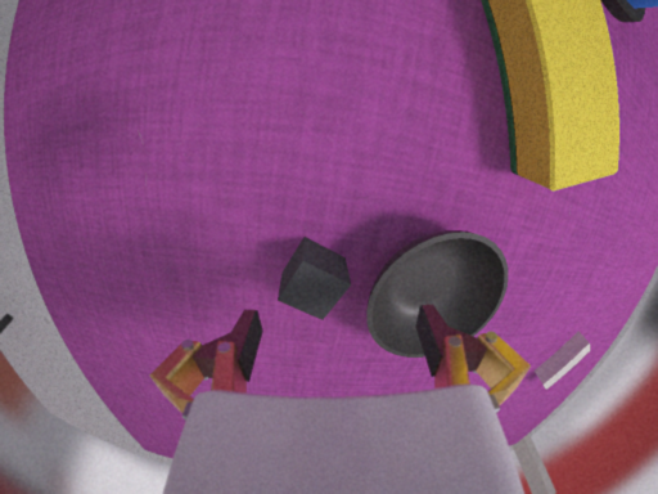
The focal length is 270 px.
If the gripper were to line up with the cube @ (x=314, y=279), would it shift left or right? left
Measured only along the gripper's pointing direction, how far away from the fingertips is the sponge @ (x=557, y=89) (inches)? about 0.9 inches
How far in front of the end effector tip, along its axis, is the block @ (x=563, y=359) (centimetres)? about 5.5 centimetres
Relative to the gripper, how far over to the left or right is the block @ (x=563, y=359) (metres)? 0.276 metres right
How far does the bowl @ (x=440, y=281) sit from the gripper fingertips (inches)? about 3.4 inches
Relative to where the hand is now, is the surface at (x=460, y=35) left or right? right
